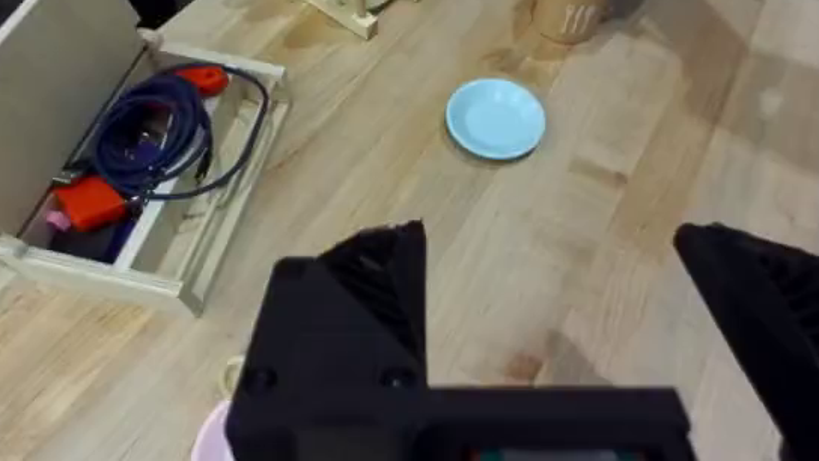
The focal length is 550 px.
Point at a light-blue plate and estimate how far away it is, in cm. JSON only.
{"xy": [494, 109], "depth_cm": 44.8}
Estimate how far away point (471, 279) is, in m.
0.374
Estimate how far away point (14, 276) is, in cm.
35.4
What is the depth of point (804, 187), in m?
0.432
